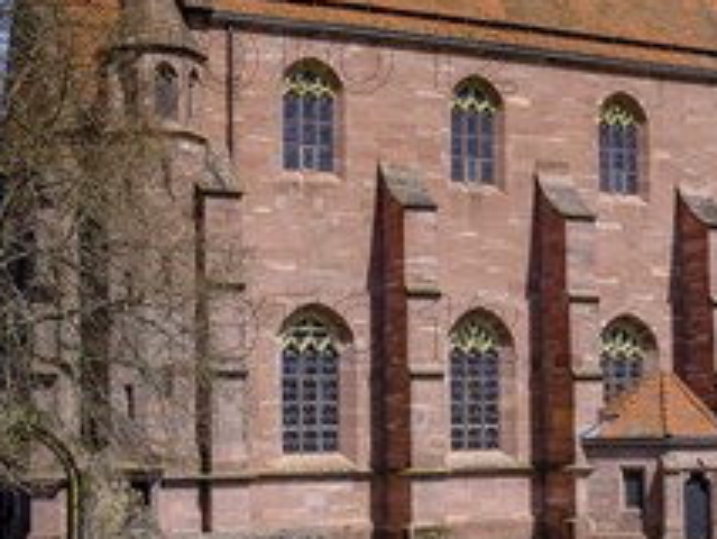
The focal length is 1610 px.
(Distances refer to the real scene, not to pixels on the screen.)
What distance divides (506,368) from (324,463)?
5148mm

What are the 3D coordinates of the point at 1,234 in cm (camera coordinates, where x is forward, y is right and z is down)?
(2442, -538, -54)

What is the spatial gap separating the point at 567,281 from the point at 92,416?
1456 cm

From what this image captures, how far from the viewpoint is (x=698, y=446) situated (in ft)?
119

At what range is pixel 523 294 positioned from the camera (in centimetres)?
3739

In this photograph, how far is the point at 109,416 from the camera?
25132mm

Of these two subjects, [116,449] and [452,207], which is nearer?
[116,449]

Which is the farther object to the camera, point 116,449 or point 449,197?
point 449,197

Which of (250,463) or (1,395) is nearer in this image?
(1,395)

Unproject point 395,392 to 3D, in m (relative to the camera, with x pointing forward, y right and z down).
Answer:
(35.19, 0.81, 2.64)

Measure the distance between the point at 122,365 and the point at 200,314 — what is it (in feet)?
9.18

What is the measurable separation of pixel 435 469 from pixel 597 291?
20.4ft

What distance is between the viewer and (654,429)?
118 ft

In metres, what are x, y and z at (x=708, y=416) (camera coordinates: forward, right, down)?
(36.92, 7.98, 3.32)

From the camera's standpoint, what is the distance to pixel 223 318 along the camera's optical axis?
3160 centimetres

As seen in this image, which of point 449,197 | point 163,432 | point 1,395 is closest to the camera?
point 1,395

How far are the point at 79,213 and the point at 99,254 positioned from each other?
2.34 ft

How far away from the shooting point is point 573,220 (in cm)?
3665

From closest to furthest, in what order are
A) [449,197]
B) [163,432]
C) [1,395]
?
1. [1,395]
2. [163,432]
3. [449,197]

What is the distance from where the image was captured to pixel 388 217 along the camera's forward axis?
35.4 meters

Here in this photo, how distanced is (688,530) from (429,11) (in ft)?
42.8

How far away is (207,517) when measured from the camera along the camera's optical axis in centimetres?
3176

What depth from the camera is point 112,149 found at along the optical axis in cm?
2524
